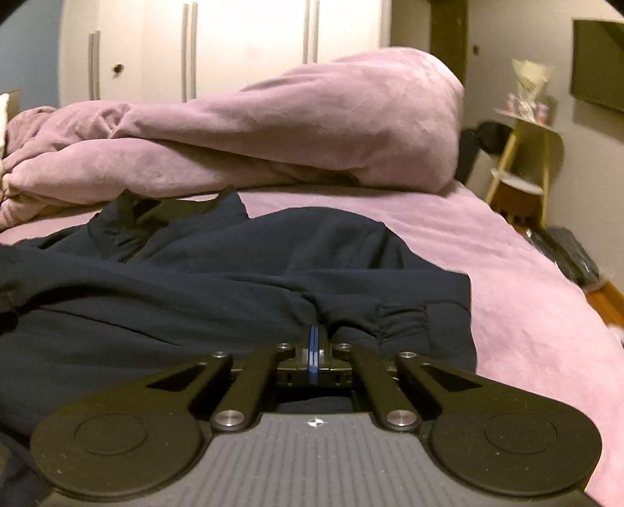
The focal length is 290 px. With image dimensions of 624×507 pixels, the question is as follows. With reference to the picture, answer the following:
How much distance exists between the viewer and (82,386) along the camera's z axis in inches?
4.00

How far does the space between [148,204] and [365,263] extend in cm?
29.2

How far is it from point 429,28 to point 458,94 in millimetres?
3368

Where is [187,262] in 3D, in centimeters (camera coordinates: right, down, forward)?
(-10.6, -0.1, 22.4)

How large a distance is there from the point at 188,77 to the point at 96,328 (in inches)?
76.68

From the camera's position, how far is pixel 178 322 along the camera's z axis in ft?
0.458

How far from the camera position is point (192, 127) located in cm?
38.5

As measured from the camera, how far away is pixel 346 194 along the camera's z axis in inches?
16.12

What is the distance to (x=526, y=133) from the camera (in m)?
1.390

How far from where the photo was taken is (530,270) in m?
0.259

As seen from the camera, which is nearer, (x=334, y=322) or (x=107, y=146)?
(x=334, y=322)

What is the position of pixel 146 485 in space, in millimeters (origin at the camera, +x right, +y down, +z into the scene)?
(-28, 37, 32)

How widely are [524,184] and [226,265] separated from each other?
1823 millimetres

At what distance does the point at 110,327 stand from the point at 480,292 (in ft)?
0.907

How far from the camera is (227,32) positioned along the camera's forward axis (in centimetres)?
132.4

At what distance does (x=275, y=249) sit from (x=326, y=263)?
4.6 centimetres

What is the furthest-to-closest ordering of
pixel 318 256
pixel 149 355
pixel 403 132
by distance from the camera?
pixel 403 132
pixel 318 256
pixel 149 355

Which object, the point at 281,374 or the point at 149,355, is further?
the point at 149,355

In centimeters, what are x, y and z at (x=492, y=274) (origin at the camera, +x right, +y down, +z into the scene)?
(17.2, 1.0, 24.8)

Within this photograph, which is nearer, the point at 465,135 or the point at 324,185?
the point at 324,185

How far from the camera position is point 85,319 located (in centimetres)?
12.9

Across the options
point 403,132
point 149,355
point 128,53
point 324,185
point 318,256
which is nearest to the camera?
point 149,355

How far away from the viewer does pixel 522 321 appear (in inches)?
7.64
